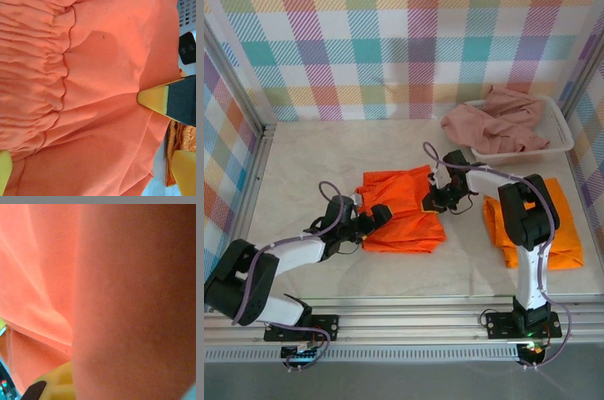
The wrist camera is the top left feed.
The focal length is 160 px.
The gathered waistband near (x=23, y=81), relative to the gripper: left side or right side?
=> left
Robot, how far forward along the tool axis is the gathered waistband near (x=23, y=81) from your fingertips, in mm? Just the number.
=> 14
